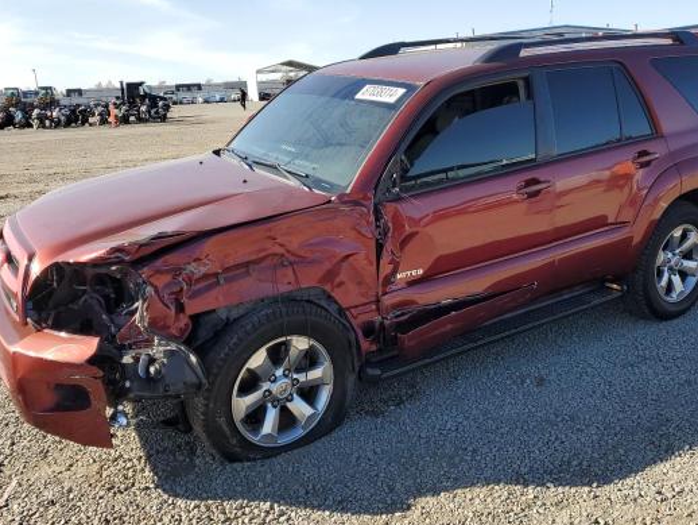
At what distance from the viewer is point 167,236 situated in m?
2.93

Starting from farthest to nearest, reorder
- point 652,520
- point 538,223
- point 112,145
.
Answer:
point 112,145, point 538,223, point 652,520

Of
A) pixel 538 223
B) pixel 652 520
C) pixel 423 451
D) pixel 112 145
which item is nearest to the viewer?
pixel 652 520

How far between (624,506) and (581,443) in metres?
0.51

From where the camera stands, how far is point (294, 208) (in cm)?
321

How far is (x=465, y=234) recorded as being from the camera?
365 cm

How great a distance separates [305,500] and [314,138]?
206 centimetres

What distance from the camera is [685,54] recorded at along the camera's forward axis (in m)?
4.71

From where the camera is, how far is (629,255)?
4444 mm

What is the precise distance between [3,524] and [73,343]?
871 mm

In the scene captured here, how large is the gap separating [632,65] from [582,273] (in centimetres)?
147

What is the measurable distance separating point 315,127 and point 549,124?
4.67ft

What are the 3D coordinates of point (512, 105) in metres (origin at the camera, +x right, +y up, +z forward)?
(0.98, 0.93, 3.87)

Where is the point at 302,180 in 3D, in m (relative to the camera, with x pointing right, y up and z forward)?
(-0.25, 0.45, 3.60)

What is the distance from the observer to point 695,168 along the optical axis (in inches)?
178

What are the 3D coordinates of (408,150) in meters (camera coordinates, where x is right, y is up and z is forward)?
(0.32, 0.60, 3.50)

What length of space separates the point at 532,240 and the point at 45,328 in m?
2.71

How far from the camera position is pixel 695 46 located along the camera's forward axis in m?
4.78

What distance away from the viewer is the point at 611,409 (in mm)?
3633

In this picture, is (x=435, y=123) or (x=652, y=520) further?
(x=435, y=123)

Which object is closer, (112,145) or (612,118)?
(612,118)

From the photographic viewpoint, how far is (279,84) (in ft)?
189
